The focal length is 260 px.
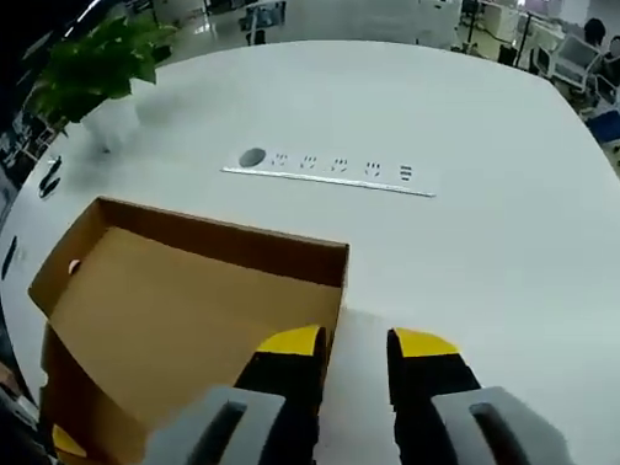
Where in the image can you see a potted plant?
(101,69)

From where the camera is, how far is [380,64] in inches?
19.29

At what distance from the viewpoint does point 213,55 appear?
29.10 inches

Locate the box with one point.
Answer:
[167,320]

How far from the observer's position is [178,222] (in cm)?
19.4

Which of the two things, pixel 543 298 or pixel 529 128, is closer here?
pixel 543 298

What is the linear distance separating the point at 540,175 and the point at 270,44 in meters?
0.846

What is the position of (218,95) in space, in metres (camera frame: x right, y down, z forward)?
(-0.220, -0.304, 0.505)

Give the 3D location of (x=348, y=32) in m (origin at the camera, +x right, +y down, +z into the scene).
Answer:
(0.102, -0.648, 0.651)

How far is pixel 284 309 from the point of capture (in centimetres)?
18.3

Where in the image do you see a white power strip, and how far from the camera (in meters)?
(327, 172), 0.315 meters

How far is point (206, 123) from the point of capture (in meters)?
0.439

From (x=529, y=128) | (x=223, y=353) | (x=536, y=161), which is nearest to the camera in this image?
(x=223, y=353)

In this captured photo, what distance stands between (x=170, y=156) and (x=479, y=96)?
603mm

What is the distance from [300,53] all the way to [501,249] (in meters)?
0.671

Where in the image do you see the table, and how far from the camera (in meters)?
[488,220], 0.241 meters

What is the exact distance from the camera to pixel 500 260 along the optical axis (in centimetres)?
21.4

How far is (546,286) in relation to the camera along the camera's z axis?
0.606ft

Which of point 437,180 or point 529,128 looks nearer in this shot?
point 437,180

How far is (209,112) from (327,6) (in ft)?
1.843

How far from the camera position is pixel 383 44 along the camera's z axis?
1.899 ft
